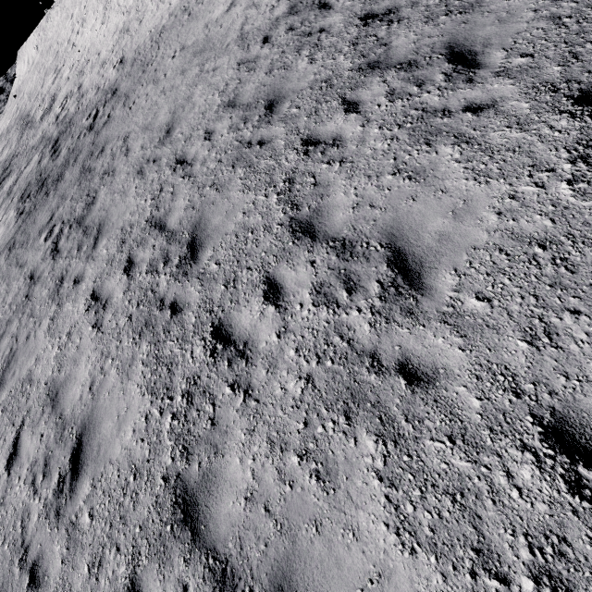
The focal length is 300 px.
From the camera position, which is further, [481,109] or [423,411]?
[481,109]

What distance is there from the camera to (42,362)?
6.53 meters

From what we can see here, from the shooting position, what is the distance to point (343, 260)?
13.8ft

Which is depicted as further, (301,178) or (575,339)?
(301,178)

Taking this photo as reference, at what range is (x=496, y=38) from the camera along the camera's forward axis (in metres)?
4.91

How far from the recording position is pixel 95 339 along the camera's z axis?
6004 millimetres

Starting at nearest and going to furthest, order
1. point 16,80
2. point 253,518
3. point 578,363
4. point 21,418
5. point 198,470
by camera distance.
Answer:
point 578,363, point 253,518, point 198,470, point 21,418, point 16,80

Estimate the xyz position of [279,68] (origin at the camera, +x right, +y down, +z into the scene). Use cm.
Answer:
(-44, -610, 796)

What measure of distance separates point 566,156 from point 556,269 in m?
1.56

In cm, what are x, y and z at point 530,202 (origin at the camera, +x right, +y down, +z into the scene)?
(273, -109, 345)

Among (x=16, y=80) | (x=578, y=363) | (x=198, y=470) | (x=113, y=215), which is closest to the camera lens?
(x=578, y=363)

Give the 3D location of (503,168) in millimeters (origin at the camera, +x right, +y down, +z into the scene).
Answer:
(2660, -1629, 3791)

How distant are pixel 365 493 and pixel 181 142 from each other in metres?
9.37

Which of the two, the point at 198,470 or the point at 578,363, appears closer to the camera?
the point at 578,363

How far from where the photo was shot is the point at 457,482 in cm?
261

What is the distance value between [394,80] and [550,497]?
6540 mm

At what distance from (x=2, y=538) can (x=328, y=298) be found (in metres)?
6.39

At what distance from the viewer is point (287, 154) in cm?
600

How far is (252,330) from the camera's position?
14.3 ft

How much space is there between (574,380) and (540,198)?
208 cm

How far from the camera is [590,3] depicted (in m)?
4.38

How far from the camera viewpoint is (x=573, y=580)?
6.91 ft

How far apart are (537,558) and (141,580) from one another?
4034 millimetres
